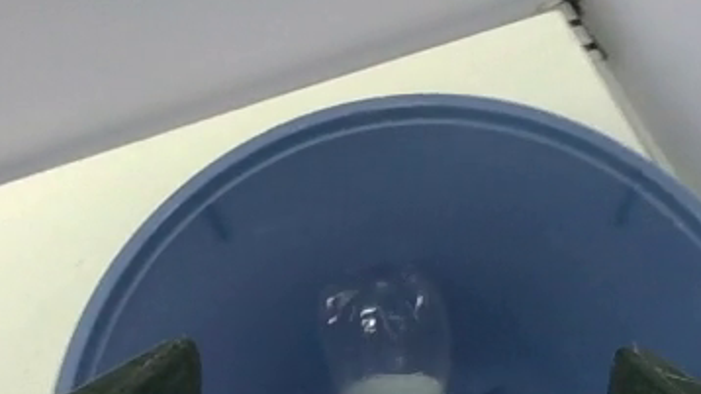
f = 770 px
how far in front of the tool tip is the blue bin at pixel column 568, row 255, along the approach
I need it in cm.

13.6 centimetres

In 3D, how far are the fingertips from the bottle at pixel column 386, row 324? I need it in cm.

23.5 centimetres

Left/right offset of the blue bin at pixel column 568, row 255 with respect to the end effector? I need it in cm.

right: 6.8 centimetres

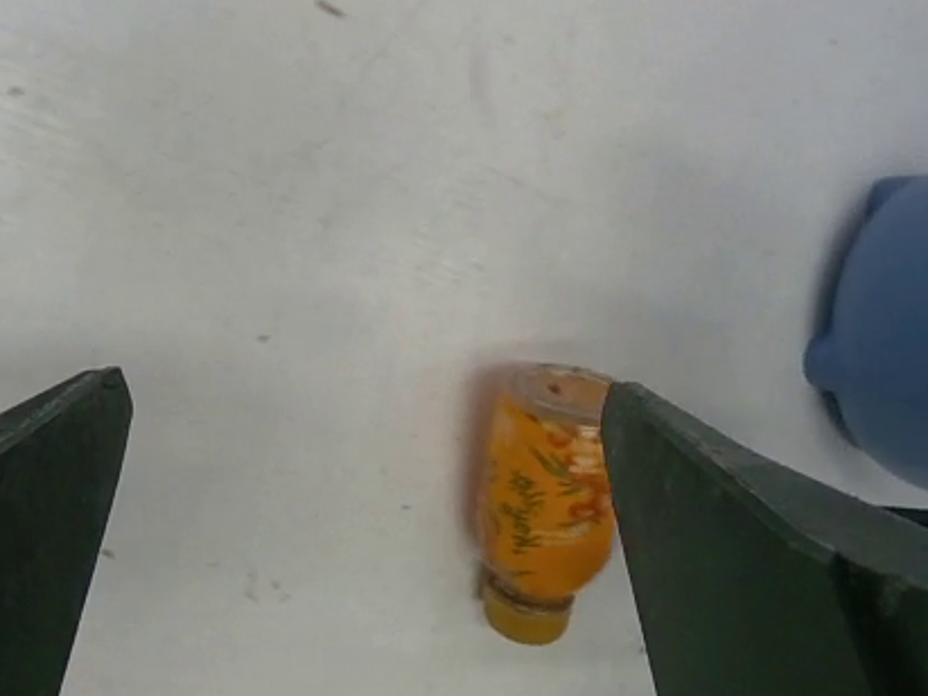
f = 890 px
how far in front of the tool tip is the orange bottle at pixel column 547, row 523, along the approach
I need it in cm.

7.6 centimetres

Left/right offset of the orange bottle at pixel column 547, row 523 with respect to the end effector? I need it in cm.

right: 6.7 centimetres

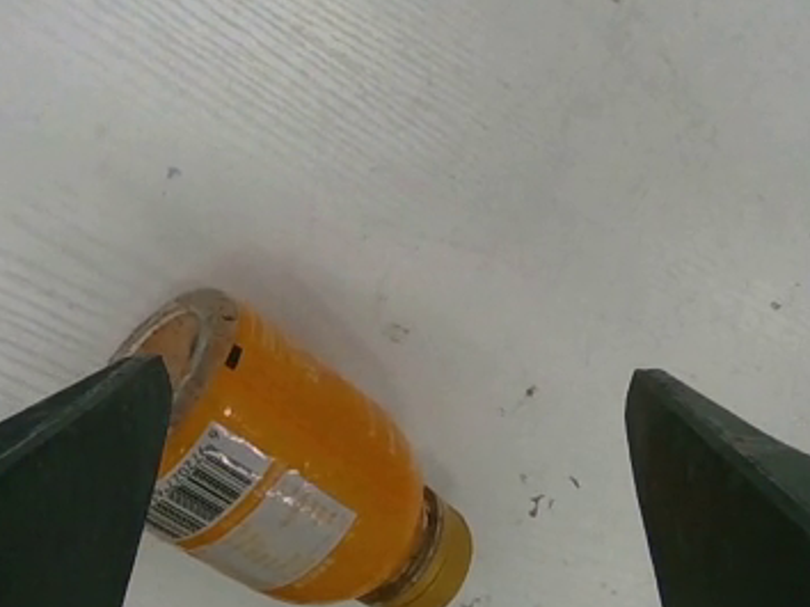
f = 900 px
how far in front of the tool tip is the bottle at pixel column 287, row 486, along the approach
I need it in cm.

2.1 centimetres

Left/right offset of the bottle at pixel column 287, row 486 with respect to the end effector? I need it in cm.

left: 2.9 centimetres

